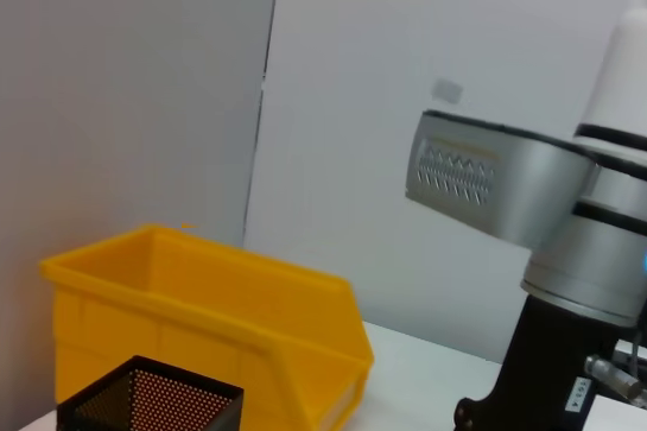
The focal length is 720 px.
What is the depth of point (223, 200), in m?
0.799
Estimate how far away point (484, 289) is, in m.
0.819
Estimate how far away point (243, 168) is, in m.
0.828
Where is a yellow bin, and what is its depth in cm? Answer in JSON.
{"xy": [121, 309], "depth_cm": 49.0}
